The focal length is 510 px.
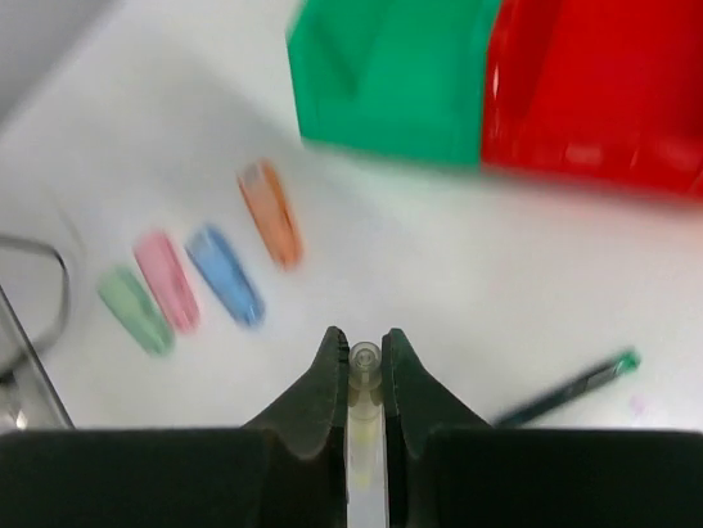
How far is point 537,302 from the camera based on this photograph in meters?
0.270

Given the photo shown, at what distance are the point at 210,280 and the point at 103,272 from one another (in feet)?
0.368

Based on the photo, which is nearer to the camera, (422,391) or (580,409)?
(422,391)

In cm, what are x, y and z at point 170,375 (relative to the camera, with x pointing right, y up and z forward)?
(-12.2, -7.5, 34.4)

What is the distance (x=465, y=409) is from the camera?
0.287 ft

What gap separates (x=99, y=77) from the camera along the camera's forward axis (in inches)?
19.24

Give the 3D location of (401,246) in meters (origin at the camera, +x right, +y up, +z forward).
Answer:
(0.031, 0.011, 0.311)

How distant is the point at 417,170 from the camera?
1.066 feet

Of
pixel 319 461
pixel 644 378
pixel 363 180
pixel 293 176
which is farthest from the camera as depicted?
pixel 293 176

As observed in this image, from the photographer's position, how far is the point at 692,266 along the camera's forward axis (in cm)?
24.6

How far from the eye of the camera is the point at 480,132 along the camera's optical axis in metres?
0.268

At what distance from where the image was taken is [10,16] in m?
0.552

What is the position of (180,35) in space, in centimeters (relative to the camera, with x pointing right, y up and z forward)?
(-15.5, 20.8, 46.4)

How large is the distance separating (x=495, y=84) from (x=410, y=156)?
2.73 inches

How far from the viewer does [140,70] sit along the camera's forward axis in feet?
1.537

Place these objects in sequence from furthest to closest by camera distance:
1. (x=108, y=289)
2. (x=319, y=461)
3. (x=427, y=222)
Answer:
(x=108, y=289), (x=427, y=222), (x=319, y=461)

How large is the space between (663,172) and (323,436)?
231 mm

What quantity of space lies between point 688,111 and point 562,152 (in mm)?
85

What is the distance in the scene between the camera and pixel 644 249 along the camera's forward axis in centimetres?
25.8

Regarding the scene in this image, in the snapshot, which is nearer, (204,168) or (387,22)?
(387,22)

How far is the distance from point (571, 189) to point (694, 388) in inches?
4.74

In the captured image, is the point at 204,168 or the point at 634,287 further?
the point at 204,168

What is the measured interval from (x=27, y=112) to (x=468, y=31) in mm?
441
